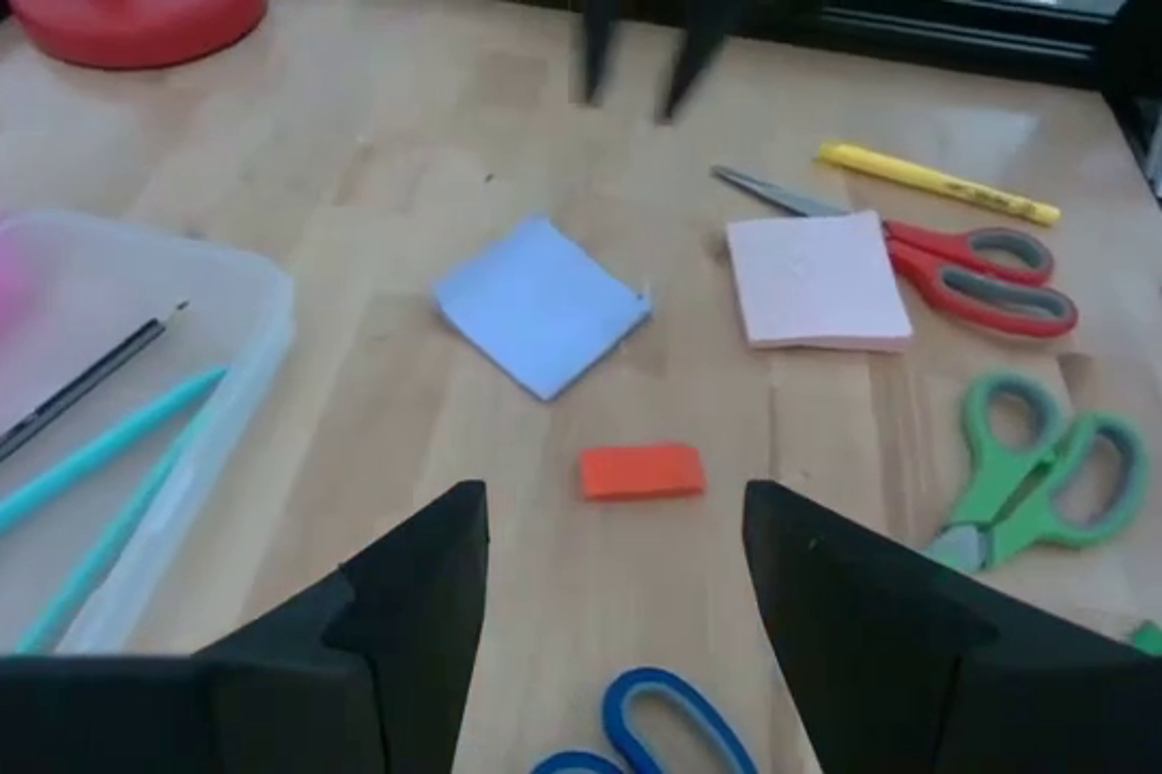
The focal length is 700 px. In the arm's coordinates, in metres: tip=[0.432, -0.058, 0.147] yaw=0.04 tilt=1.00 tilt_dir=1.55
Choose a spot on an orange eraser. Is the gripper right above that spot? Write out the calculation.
Orange eraser: at (659, 469)
Spot straight below the gripper: (549, 726)
Offset right in the picture: about 0.043 m
Offset up in the picture: about 0.093 m
Picture right, in the arm's axes = (cos(yaw), sin(yaw)) = (cos(0.04), sin(0.04)) = (0.999, 0.040)
Picture up, in the arm's axes = (-sin(yaw), cos(yaw)) = (-0.040, 0.999)
Move = offset right * picture right + offset up * picture up = 0.043 * (0.999, 0.040) + 0.093 * (-0.040, 0.999) = (0.039, 0.095) m
Target = tip + move = (0.432, -0.058) + (0.039, 0.095) = (0.471, 0.037) m
Distance to move = sqrt(0.039^2 + 0.095^2) = 0.103 m
Lined up (within 0.02 m)? 0.103 >= 0.02, so no
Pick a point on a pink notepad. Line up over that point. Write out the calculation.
Pink notepad: at (812, 261)
Spot straight below the gripper: (549, 726)
Offset right in the picture: about 0.126 m
Offset up in the picture: about 0.207 m
Picture right, in the arm's axes = (cos(yaw), sin(yaw)) = (cos(0.04), sin(0.04)) = (0.999, 0.040)
Picture up, in the arm's axes = (-sin(yaw), cos(yaw)) = (-0.040, 0.999)
Move = offset right * picture right + offset up * picture up = 0.126 * (0.999, 0.040) + 0.207 * (-0.040, 0.999) = (0.118, 0.212) m
Target = tip + move = (0.432, -0.058) + (0.118, 0.212) = (0.550, 0.154) m
Distance to move = sqrt(0.118^2 + 0.212^2) = 0.243 m
Already lined up (within 0.02 m)? 0.243 >= 0.02, so no
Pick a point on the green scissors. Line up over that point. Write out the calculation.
Green scissors: at (1008, 517)
Spot straight below the gripper: (549, 726)
Offset right in the picture: about 0.182 m
Offset up in the picture: about 0.076 m
Picture right, in the arm's axes = (cos(yaw), sin(yaw)) = (cos(0.04), sin(0.04)) = (0.999, 0.040)
Picture up, in the arm's axes = (-sin(yaw), cos(yaw)) = (-0.040, 0.999)
Move = offset right * picture right + offset up * picture up = 0.182 * (0.999, 0.040) + 0.076 * (-0.040, 0.999) = (0.179, 0.083) m
Target = tip + move = (0.432, -0.058) + (0.179, 0.083) = (0.611, 0.025) m
Distance to move = sqrt(0.179^2 + 0.083^2) = 0.197 m
Already lined up (within 0.02 m)? 0.197 >= 0.02, so no
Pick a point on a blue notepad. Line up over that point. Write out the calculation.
Blue notepad: at (534, 302)
Spot straight below the gripper: (549, 726)
Offset right in the picture: about -0.009 m
Offset up in the picture: about 0.179 m
Picture right, in the arm's axes = (cos(yaw), sin(yaw)) = (cos(0.04), sin(0.04)) = (0.999, 0.040)
Picture up, in the arm's axes = (-sin(yaw), cos(yaw)) = (-0.040, 0.999)
Move = offset right * picture right + offset up * picture up = -0.009 * (0.999, 0.040) + 0.179 * (-0.040, 0.999) = (-0.016, 0.178) m
Target = tip + move = (0.432, -0.058) + (-0.016, 0.178) = (0.416, 0.120) m
Distance to move = sqrt((-0.016)^2 + 0.178^2) = 0.179 m
Already lined up (within 0.02 m)? 0.179 >= 0.02, so no
